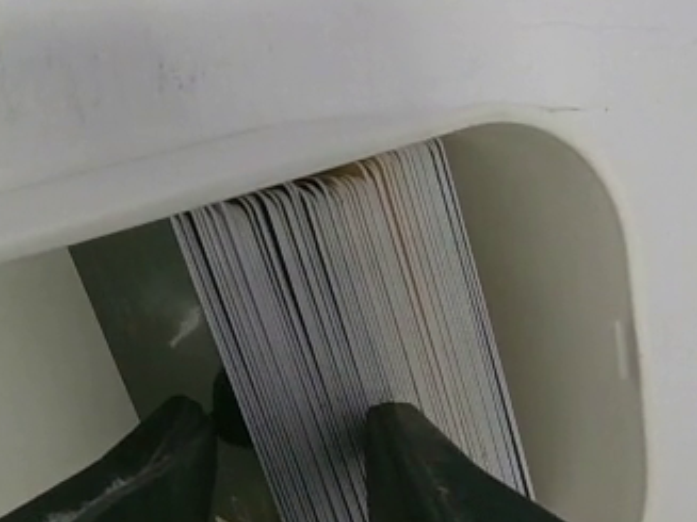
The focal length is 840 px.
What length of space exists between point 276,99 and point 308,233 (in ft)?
0.272

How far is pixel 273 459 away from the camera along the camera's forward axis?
13.1 centimetres

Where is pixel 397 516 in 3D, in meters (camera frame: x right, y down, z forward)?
(0.006, 0.034, 0.108)

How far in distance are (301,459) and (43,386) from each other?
7.4 cm

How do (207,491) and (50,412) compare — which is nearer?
(207,491)

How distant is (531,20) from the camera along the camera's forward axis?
9.83 inches

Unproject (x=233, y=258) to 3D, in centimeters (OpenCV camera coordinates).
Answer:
(-1.7, 0.0, 12.5)

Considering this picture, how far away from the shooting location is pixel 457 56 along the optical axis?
23.4 cm

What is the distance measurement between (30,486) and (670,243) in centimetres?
22.0

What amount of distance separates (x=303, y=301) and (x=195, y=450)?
0.029 meters

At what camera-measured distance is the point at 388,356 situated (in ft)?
0.462

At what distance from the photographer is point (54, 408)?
17.9 cm

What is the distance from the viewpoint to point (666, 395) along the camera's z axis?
29.9 cm

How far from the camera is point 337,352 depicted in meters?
0.136

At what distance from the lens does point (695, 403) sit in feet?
1.014

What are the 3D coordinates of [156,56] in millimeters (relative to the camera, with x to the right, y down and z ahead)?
(-43, -46, 189)

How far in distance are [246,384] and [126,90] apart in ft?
0.289

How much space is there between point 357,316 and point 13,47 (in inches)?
3.77

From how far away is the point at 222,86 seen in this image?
198 mm
